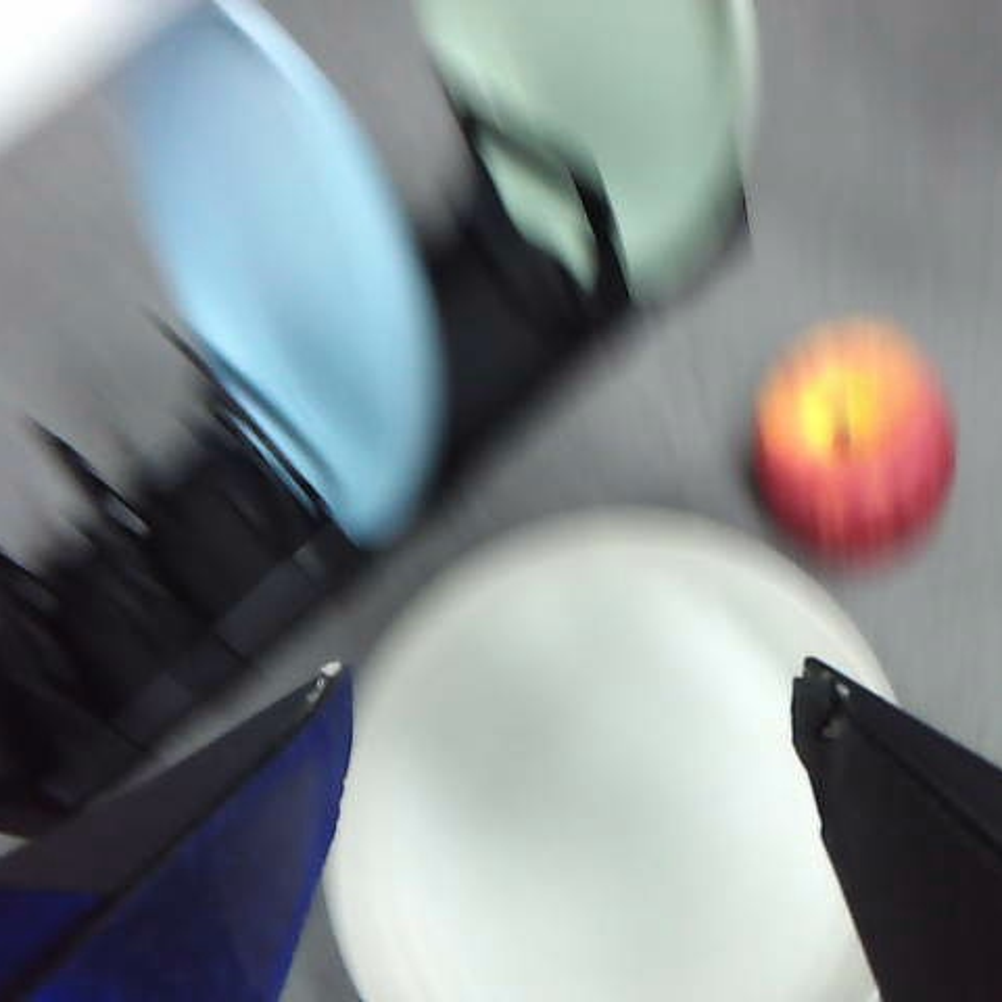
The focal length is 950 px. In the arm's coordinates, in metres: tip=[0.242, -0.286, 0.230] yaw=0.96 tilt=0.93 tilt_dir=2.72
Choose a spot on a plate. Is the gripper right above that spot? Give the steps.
Plate: at (602, 773)
Where the gripper would land: (753, 943)
Offset right in the picture ≈ -0.047 m
Offset up in the picture ≈ 0.056 m
Picture right, in the arm's axes = (cos(yaw), sin(yaw)) = (cos(0.96), sin(0.96)) = (0.574, 0.819)
Picture up, in the arm's axes = (-sin(yaw), cos(yaw)) = (-0.819, 0.574)
Move = offset right · picture right + offset up · picture up = -0.047 · (0.574, 0.819) + 0.056 · (-0.819, 0.574) = (-0.073, -0.006) m
Goal = tip + move = (0.242, -0.286) + (-0.073, -0.006) = (0.169, -0.292) m
Length of the move = √((-0.073)² + (-0.006)²) = 0.073 m
Lined up (within 0.02 m)? 0.073 ≥ 0.02, so no
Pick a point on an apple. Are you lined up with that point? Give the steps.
Apple: at (854, 439)
Where the gripper would land: (753, 943)
Offset right in the picture ≈ 0.058 m
Offset up in the picture ≈ 0.159 m
Picture right, in the arm's axes = (cos(yaw), sin(yaw)) = (cos(0.96), sin(0.96)) = (0.574, 0.819)
Picture up, in the arm's axes = (-sin(yaw), cos(yaw)) = (-0.819, 0.574)
Move = offset right · picture right + offset up · picture up = 0.058 · (0.574, 0.819) + 0.159 · (-0.819, 0.574) = (-0.097, 0.139) m
Goal = tip + move = (0.242, -0.286) + (-0.097, 0.139) = (0.145, -0.147) m
Length of the move = √((-0.097)² + 0.139²) = 0.169 m
Lined up (within 0.02 m)? 0.169 ≥ 0.02, so no
